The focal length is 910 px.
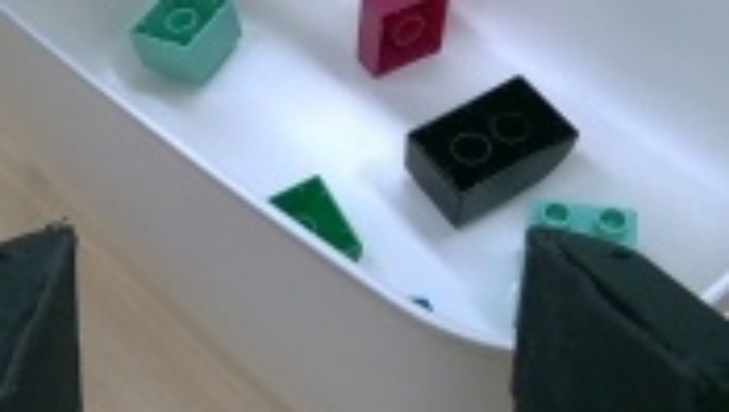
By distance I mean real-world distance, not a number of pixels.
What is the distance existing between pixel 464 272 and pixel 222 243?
0.459ft

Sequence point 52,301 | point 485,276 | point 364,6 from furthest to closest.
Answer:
point 364,6
point 485,276
point 52,301

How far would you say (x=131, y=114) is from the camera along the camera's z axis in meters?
0.172

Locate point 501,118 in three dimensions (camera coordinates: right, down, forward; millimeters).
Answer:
(46, -30, 324)

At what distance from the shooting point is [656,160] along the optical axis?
0.335 m

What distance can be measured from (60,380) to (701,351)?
5.7cm

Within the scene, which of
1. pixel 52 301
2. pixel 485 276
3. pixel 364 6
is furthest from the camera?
pixel 364 6

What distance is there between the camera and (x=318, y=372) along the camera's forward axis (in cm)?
21.4

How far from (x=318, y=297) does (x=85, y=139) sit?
0.083 meters

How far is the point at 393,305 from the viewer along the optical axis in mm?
146

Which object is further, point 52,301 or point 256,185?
point 256,185

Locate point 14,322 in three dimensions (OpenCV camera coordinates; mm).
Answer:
(-31, 10, 76)

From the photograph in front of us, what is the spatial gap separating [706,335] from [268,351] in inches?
6.77

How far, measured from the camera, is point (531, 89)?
1.077 feet

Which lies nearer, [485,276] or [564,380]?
[564,380]

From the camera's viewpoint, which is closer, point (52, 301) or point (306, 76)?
point (52, 301)

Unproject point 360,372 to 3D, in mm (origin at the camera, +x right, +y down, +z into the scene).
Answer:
(-1, 34, 187)

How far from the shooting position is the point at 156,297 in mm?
315

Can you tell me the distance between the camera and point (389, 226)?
326 millimetres

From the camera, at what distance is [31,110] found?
243mm

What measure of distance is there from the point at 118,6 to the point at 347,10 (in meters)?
0.095

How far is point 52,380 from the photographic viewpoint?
0.083m

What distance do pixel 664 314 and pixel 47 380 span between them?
5.6 cm
